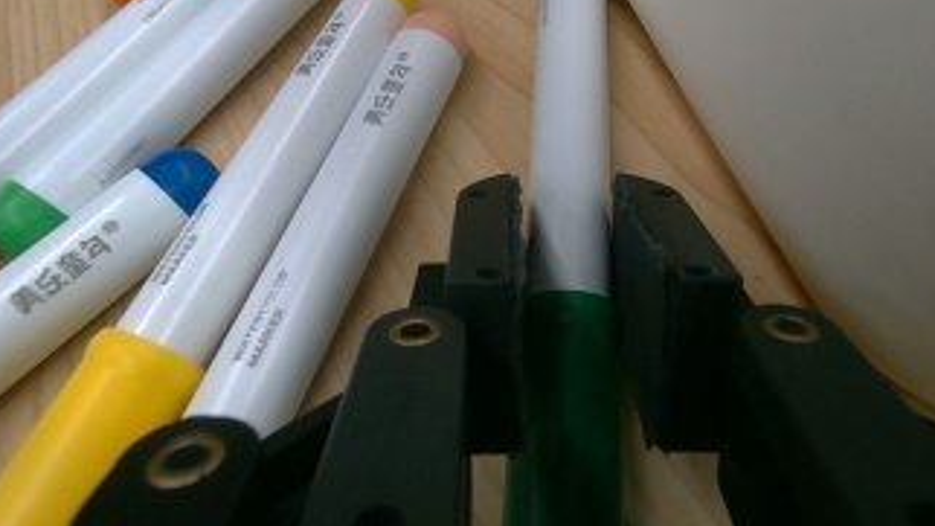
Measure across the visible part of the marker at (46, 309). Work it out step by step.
Physical span ≈ 1.4 cm
Edges: (10, 265), (67, 335)
Span in the image = √((67 - 10)² + (335 - 265)²) = 90 px
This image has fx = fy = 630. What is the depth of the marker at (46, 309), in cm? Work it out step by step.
Depth = focal length · physical span / span in the image = 630 · 1.4 / 90 = 9.8 cm
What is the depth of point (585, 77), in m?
0.110
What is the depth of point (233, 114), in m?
0.134
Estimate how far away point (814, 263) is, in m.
0.100
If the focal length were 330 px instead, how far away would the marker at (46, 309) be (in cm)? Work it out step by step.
Depth = focal length · physical span / span in the image = 330 · 1.4 / 90 = 5.1 cm
